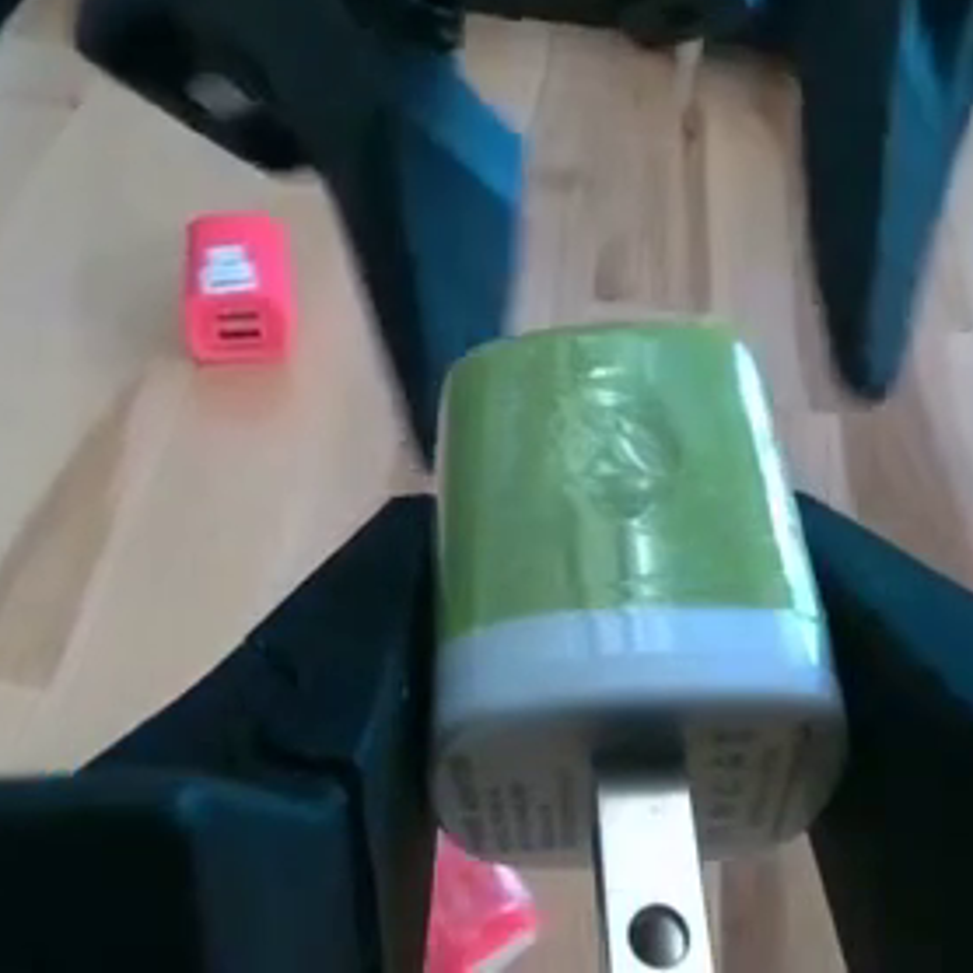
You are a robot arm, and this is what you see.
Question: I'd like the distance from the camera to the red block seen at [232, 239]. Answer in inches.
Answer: Somewhere near 14.9 inches.

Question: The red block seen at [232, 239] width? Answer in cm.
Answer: I'd estimate 3.4 centimeters.

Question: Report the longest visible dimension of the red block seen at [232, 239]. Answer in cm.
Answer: 5.0 centimeters.

